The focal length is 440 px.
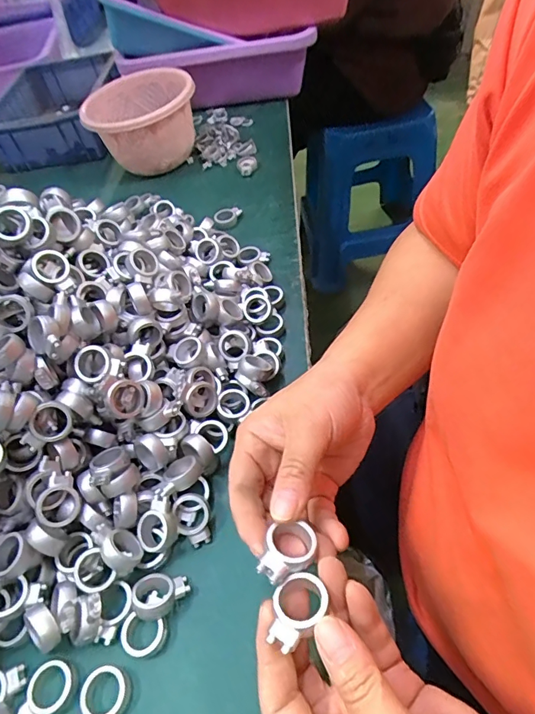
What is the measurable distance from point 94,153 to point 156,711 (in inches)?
24.84

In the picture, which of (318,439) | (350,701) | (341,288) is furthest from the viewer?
(341,288)

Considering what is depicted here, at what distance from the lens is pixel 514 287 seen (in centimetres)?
20.3

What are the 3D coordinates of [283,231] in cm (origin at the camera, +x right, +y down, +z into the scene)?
(1.8, -13.8, 48.5)

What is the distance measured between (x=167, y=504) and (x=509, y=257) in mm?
242

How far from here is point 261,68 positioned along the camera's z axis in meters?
0.58

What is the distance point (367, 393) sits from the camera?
292 mm

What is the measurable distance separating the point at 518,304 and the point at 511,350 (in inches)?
0.86

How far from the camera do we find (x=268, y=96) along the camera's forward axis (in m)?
0.62

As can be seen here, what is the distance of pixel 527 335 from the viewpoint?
200 millimetres

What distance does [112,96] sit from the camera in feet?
1.81

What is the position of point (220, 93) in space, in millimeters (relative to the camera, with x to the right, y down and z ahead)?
(-64, -359, 603)

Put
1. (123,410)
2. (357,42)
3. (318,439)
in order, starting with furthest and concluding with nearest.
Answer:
(357,42)
(123,410)
(318,439)

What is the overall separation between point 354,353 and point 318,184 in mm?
810

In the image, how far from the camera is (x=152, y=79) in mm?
554

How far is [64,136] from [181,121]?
7.59 inches

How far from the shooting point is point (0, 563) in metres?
0.28

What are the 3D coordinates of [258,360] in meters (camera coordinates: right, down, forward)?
(-0.007, 0.003, 0.353)

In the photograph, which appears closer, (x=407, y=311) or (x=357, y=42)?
(x=407, y=311)

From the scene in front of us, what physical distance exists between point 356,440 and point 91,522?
0.18 metres

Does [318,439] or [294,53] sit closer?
[318,439]

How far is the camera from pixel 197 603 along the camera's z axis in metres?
0.27

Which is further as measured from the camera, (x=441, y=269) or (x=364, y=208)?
(x=364, y=208)
